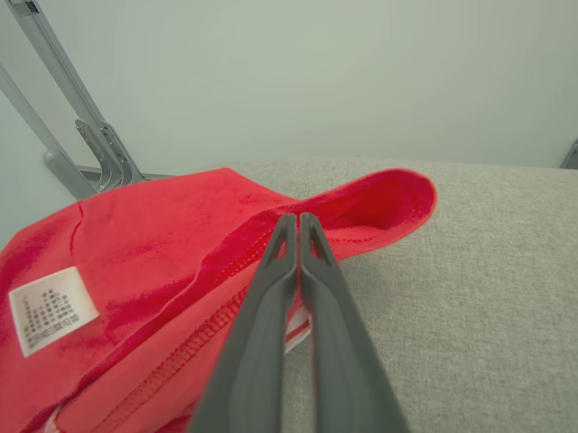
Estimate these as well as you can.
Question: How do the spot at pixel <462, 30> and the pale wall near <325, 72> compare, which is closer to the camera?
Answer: Between the spot at pixel <462, 30> and the pale wall near <325, 72>, the one more in the foreground is the spot at pixel <462, 30>.

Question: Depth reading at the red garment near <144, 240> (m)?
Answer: By my estimate, the red garment near <144, 240> is 0.160 metres from the camera.

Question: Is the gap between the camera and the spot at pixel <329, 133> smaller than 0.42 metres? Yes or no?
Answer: No.

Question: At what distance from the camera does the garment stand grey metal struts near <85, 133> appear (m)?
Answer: Looking through the camera, the garment stand grey metal struts near <85, 133> is about 0.686 metres away.

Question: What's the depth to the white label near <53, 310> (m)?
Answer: The z-distance from the camera to the white label near <53, 310> is 0.134 metres.

